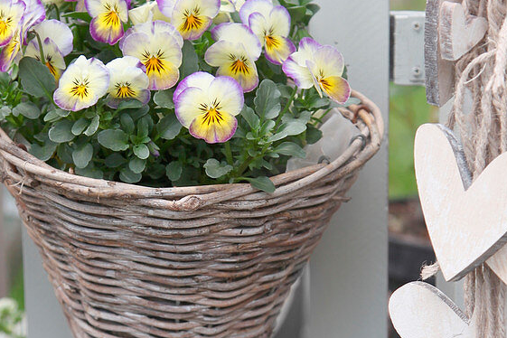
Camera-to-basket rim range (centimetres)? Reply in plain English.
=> Roughly 78.0 cm from the viewpoint.
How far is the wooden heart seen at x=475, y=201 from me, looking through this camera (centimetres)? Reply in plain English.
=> The camera is 74.5 cm from the wooden heart seen at x=475, y=201.
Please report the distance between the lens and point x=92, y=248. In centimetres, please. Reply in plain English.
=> Estimated at 80.8 cm.
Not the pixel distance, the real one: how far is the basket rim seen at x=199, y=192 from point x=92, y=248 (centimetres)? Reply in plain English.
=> It's about 7.3 cm.
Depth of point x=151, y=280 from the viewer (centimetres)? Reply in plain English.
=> Looks like 80.9 cm.
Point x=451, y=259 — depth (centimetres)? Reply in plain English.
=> Looks like 75.6 cm.
